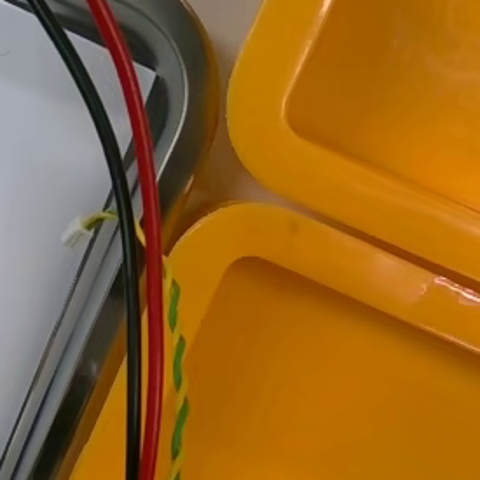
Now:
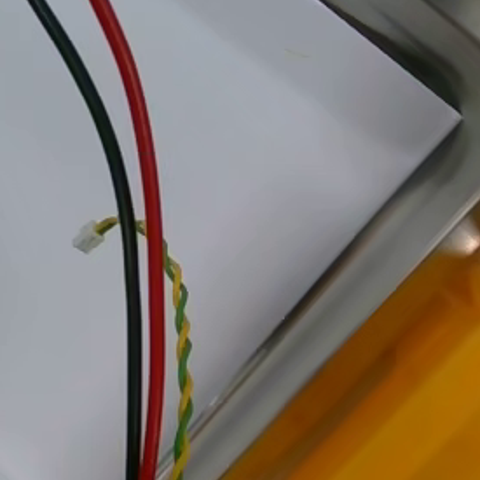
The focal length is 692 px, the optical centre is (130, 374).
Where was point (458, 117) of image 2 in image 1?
[152, 74]
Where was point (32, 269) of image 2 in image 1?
out of view
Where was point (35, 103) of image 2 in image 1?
out of view
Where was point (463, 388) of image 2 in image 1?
[177, 313]
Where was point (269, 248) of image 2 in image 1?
[37, 231]
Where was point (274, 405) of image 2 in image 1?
[69, 372]
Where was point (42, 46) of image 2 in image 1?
out of view
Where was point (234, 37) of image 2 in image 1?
out of view
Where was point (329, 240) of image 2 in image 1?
[85, 211]
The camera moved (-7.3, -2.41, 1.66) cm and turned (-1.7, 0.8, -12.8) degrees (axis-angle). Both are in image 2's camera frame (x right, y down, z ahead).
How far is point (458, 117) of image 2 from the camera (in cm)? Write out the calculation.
Same point in image 1: (152, 74)
Lens distortion: small
Without the rotation = (152, 74) rotated by (1.7, -0.8, 12.8) degrees = (212, 61)
Disparity in x = 212 − 458 = -246 px
Pixels from centre = 212 − 130 = 82 px
Depth = (focal length × move right − pixels from centre × move ahead) / disparity = (692 × (-7.3) − 82 × 1.66) / (-246) = (-5051.6 − 136.12) / (-246) = -5187.72 / (-246) = 21.1 cm
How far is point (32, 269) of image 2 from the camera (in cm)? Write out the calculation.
Same point in image 1: out of view, so can't triangulate
Depth ≈ 25.4 cm
